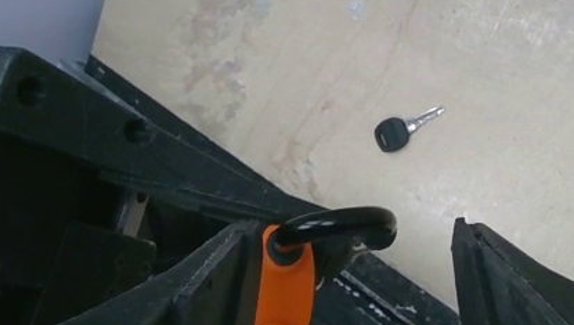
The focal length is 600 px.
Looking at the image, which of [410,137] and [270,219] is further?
[410,137]

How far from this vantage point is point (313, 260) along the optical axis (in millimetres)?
182

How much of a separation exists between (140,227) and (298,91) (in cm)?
33.2

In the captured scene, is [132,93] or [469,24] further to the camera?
[132,93]

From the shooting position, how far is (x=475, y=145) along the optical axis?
44.0 centimetres

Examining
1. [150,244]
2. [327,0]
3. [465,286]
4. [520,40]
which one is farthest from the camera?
[327,0]

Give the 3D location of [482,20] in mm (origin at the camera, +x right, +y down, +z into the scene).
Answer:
(146, -106, 428)

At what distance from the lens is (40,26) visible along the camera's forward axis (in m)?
0.73

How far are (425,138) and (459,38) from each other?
83mm

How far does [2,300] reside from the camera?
195mm

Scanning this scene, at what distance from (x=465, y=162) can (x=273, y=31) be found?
0.733 ft

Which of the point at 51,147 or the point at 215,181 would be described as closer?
the point at 51,147

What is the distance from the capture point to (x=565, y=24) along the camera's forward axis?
389mm

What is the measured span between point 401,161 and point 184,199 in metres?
0.32

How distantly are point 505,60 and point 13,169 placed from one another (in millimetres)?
343

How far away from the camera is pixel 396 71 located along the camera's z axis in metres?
0.48

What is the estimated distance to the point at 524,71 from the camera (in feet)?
1.35

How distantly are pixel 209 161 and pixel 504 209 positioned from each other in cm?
30.0

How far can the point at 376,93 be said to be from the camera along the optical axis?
1.616 ft

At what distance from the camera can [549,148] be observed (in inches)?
15.92

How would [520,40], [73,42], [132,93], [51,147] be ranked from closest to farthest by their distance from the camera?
1. [51,147]
2. [520,40]
3. [132,93]
4. [73,42]

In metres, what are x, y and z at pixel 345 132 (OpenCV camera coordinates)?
(0.051, -0.026, 0.515)

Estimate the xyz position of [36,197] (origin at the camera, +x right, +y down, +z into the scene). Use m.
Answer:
(-0.074, 0.010, 0.191)
